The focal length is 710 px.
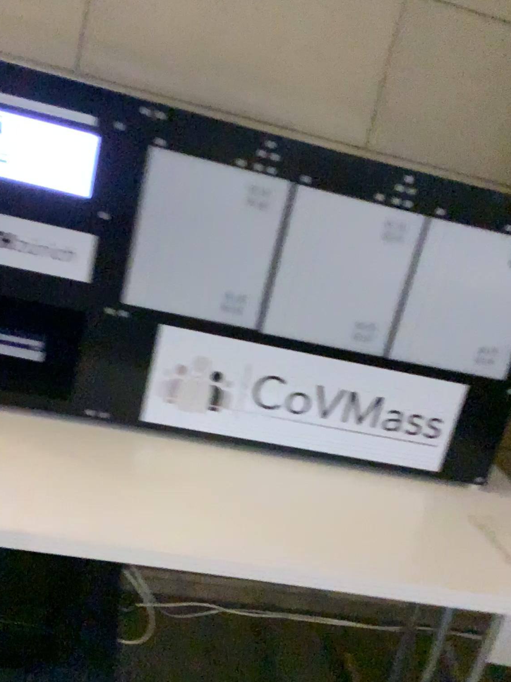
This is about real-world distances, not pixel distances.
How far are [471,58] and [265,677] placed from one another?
167cm

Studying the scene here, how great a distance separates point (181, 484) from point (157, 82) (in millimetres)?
1168

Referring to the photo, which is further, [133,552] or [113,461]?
[113,461]

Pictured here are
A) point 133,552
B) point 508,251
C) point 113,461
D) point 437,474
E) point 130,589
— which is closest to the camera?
point 133,552

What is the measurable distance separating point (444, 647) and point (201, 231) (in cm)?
133

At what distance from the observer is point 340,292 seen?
3.84ft

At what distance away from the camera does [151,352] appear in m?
1.15

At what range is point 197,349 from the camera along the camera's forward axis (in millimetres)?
1157

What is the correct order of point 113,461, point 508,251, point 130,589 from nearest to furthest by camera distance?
point 113,461, point 508,251, point 130,589

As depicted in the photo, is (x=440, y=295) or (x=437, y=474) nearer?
(x=440, y=295)

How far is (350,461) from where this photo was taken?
1.27 metres

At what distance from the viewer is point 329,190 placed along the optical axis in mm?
1120

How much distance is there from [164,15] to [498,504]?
1.37 m

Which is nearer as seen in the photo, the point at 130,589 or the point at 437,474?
the point at 437,474

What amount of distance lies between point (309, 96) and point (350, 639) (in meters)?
1.46

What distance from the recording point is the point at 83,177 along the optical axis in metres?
1.06

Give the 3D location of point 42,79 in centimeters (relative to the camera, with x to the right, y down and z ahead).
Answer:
(-30, -37, 104)

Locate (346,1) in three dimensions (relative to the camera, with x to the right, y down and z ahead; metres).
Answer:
(0.23, -0.85, 1.83)

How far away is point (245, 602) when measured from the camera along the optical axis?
1.94 meters

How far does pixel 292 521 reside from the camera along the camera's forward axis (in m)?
1.02

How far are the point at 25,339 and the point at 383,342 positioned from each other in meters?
0.59

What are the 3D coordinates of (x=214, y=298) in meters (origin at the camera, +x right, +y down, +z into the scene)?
(-0.06, -0.07, 1.15)

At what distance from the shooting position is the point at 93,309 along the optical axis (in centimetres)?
112
